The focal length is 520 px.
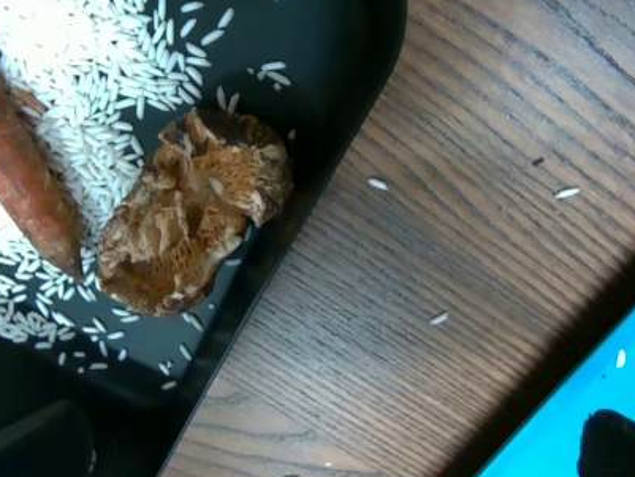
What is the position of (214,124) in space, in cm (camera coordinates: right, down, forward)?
(-2.7, -3.0, 13.8)

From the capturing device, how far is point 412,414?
18.6 cm

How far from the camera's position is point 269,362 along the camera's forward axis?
18.6 cm

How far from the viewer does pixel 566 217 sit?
15.2 centimetres

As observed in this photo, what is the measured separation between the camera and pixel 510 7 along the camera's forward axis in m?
0.14

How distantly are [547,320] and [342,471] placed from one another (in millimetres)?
98

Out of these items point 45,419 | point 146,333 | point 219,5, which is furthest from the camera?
point 146,333

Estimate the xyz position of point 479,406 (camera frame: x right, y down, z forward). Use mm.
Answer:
(58, 60, 181)

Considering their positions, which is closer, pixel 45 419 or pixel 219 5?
pixel 45 419

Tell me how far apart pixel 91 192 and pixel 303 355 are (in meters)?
0.09

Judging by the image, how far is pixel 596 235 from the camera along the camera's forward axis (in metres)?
0.15

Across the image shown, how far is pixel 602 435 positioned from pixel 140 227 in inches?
4.75

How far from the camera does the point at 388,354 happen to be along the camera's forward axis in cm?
17.8

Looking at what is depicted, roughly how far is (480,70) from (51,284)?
0.515 ft

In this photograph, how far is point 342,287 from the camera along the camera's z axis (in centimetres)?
17.1

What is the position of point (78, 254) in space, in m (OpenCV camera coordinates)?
(-0.076, 0.005, 0.167)

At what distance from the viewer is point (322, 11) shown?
0.14 m

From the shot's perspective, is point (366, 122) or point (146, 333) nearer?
point (366, 122)

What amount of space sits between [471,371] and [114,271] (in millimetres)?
121

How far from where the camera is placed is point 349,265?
0.551 ft

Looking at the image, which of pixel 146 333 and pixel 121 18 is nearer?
pixel 121 18

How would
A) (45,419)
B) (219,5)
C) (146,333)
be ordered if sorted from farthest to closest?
(146,333)
(219,5)
(45,419)

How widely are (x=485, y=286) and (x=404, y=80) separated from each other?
0.07 metres
